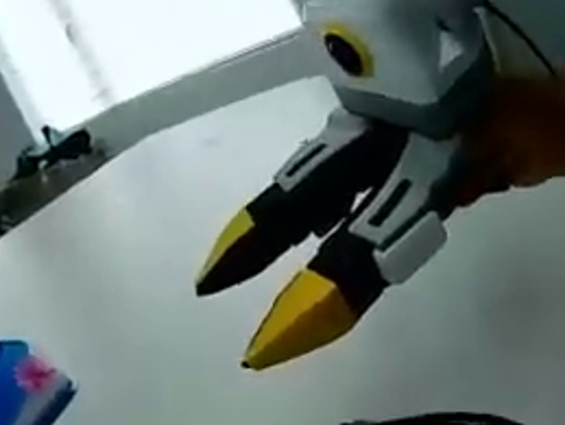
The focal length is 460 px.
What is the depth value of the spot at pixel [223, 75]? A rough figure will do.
Roughly 224 cm from the viewpoint.
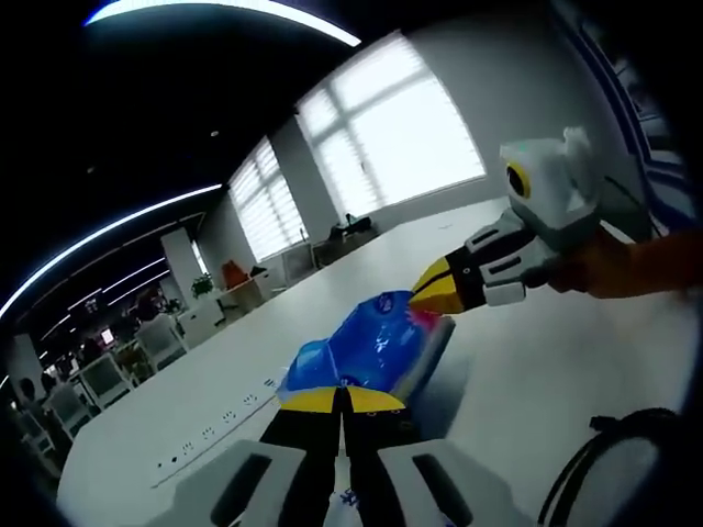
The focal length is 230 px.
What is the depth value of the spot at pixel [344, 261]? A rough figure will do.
Roughly 118 cm from the viewpoint.
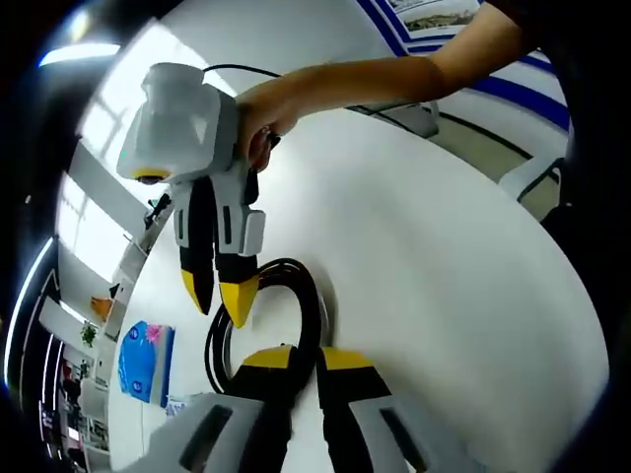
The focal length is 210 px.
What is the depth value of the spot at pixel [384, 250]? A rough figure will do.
Roughly 15 cm from the viewpoint.
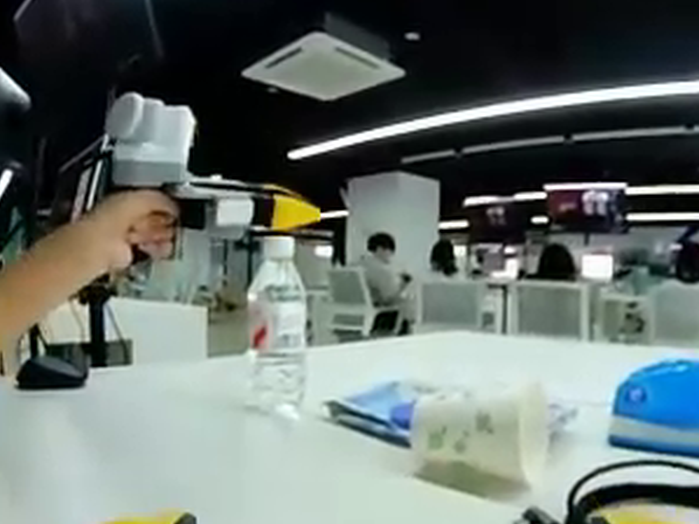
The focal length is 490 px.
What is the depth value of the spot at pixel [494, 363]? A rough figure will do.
Roughly 82 cm from the viewpoint.
